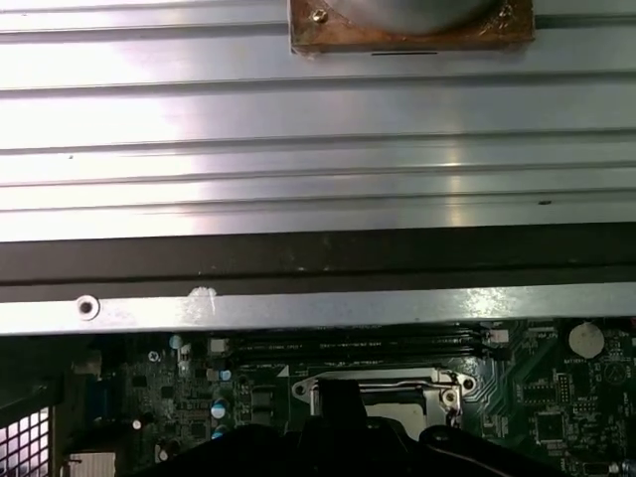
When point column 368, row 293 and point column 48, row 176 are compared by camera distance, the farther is point column 48, row 176.
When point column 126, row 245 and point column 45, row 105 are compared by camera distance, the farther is point column 45, row 105.
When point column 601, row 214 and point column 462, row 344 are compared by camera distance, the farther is point column 601, row 214.
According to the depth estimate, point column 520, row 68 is 25.9 cm from the camera.
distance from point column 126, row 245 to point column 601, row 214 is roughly 29.0 cm
